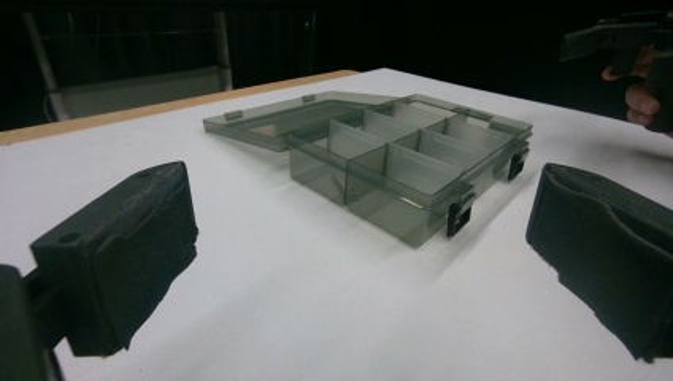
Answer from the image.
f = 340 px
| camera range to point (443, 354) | 15.5 centimetres |
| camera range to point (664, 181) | 33.0 centimetres |
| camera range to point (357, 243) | 22.1 centimetres |
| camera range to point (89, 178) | 27.5 centimetres |
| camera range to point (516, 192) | 29.3 centimetres |
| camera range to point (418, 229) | 21.2 centimetres |
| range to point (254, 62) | 226.7 centimetres |
